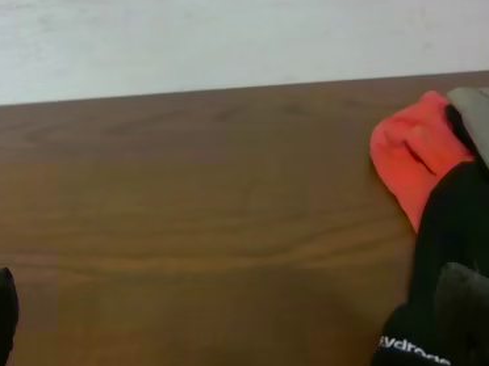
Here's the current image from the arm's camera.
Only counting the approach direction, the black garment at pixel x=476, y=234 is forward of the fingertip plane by 19.8 cm.
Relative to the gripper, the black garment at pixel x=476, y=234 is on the right.
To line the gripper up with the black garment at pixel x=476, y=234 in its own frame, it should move 19.4 cm right and 12.5 cm down.
